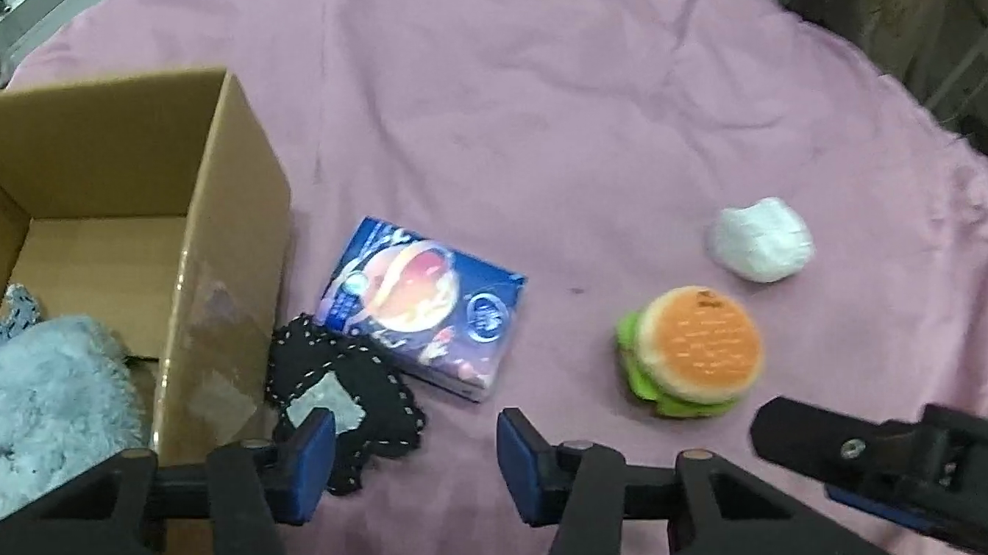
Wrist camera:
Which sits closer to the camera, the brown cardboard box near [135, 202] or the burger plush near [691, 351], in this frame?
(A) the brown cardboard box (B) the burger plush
B
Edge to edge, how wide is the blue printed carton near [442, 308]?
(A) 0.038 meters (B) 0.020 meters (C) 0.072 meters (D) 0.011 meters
C
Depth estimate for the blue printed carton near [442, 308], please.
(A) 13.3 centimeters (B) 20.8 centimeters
B
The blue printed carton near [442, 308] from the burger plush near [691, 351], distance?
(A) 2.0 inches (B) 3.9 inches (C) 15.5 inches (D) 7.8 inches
B
